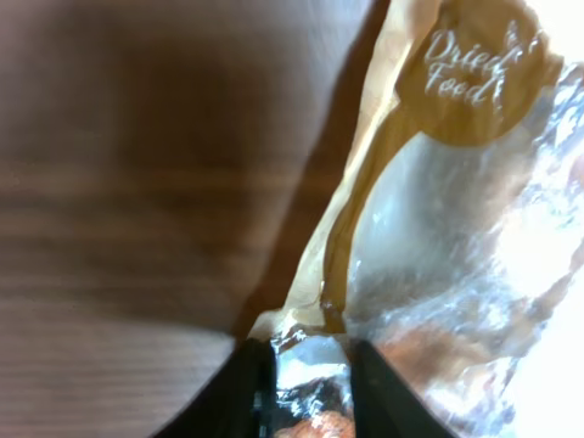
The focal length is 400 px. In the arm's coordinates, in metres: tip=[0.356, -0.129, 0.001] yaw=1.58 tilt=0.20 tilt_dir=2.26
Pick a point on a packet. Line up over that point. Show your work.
Packet: at (498, 260)
Spot straight below the gripper: (305, 359)
Error right in the picture ≈ 0.052 m
Error up in the picture ≈ 0.021 m
Picture right, in the arm's axes = (cos(yaw), sin(yaw)) = (cos(1.58), sin(1.58)) = (-0.009, 1.000)
Picture up, in the arm's axes = (-sin(yaw), cos(yaw)) = (-1.000, -0.009)
Move = error right × picture right + error up × picture up = 0.052 × (-0.009, 1.000) + 0.021 × (-1.000, -0.009) = (-0.021, 0.052) m
New position = tip + move = (0.356, -0.129) + (-0.021, 0.052) = (0.335, -0.077) m
Length of the move = √((-0.021)² + 0.052²) = 0.056 m
Already lined up (within 0.02 m)? 0.056 ≥ 0.02, so no
